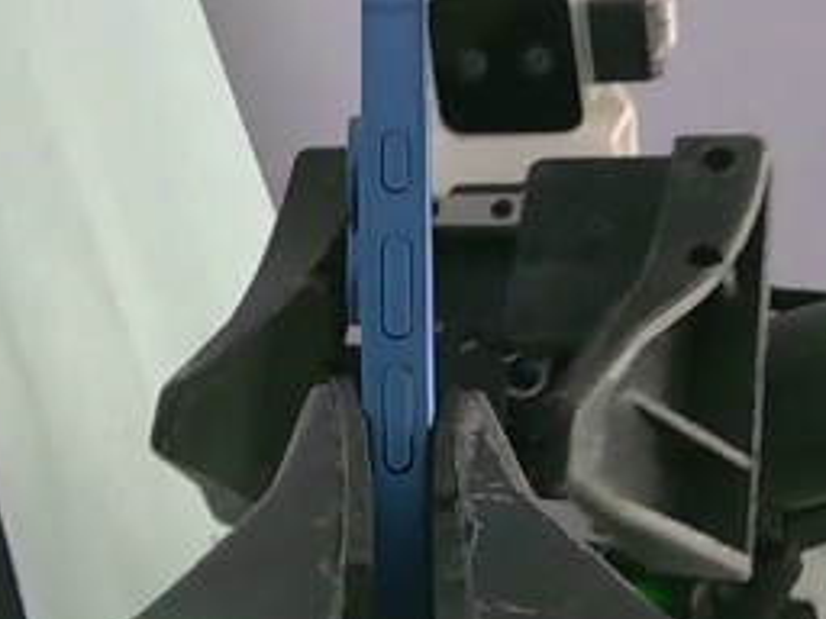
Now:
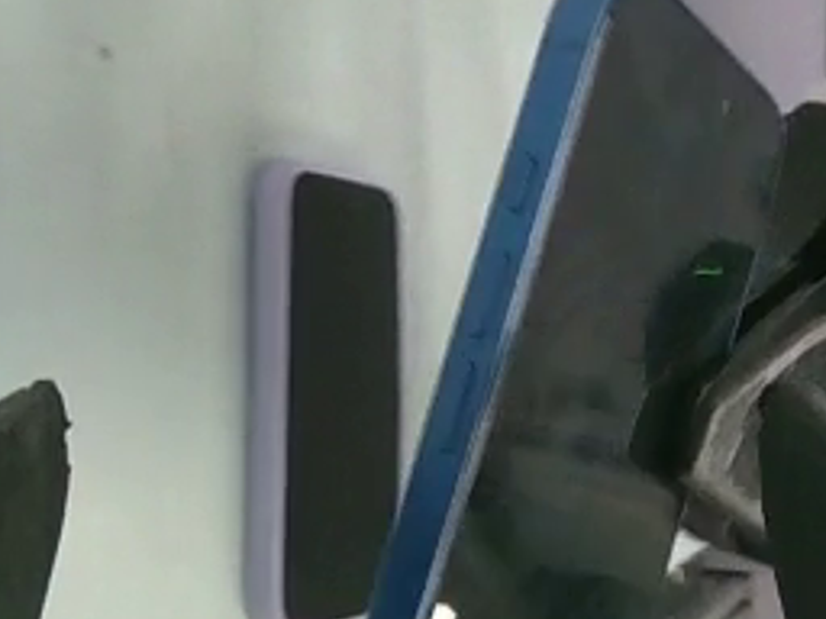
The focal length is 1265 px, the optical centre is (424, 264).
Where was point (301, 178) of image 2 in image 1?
out of view
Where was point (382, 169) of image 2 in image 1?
out of view
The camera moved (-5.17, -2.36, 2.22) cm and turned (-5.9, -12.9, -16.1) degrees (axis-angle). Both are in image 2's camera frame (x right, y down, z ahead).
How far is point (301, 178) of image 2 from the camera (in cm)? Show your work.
In image 1: out of view, so can't triangulate
Depth ~ 40.1 cm
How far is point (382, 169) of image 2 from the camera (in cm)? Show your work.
In image 1: out of view, so can't triangulate
Depth ~ 46.8 cm
